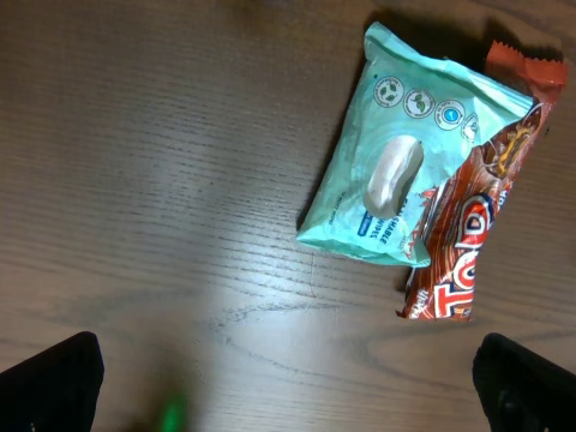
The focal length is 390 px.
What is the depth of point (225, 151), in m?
0.224
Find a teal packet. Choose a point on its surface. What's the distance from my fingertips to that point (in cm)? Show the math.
Where the fingertips would meet: pixel (283, 354), depth ≈ 9.5 cm
Teal packet: pixel (430, 108), depth ≈ 17.9 cm
Forward = object depth − fingertip depth = 17.9 − 9.5 = 8.4 cm
Right of the fingertips ≈ 6.7 cm
Down from the fingertips ≈ -8.4 cm
Distance = √(forward² + right² + down²) = √(8.4² + 6.7² + (-8.4)²) = 13.6 cm
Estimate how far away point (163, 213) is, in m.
0.242
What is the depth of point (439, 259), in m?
0.232
